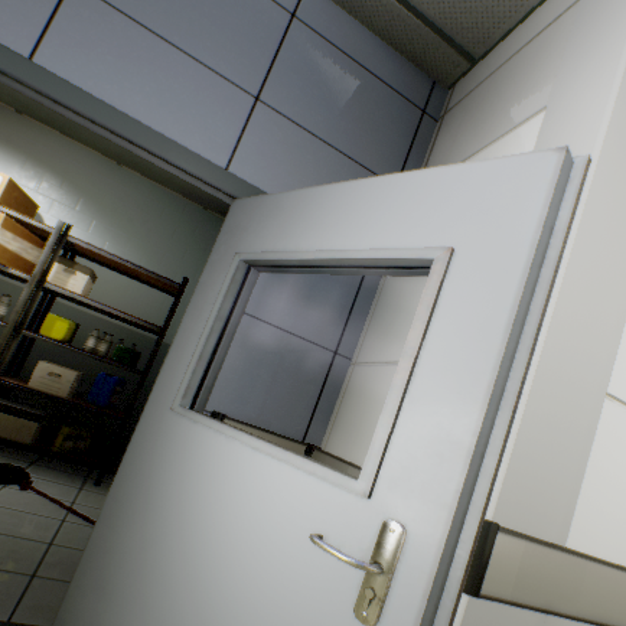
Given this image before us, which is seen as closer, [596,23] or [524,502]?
[524,502]

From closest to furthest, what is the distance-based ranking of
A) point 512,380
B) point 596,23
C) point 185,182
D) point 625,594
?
point 512,380, point 625,594, point 596,23, point 185,182

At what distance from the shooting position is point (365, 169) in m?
2.55

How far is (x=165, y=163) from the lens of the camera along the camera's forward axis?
220 cm

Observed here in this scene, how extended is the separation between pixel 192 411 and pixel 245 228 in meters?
0.78

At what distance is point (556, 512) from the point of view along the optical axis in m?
1.14

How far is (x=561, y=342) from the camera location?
1209 millimetres

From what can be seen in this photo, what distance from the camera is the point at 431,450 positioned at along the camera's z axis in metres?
1.00

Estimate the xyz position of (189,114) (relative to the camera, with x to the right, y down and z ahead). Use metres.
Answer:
(-0.54, -0.87, 2.28)

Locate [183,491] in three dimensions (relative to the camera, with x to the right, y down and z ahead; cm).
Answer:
(-43, 61, 154)

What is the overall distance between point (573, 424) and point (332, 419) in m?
1.28

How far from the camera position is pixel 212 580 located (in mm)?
1278

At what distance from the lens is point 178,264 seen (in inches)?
231

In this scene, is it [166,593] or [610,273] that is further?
[166,593]

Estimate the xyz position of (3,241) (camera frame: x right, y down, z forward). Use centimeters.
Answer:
(-277, -60, 459)

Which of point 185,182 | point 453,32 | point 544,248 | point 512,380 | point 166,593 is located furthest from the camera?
point 453,32

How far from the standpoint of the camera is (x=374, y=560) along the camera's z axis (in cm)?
96

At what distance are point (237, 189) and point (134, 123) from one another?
0.48 m

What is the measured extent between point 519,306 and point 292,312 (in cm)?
141

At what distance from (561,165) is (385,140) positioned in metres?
1.62

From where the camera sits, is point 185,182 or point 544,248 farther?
point 185,182

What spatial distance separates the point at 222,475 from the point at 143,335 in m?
4.51

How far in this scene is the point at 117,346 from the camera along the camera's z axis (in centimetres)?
496
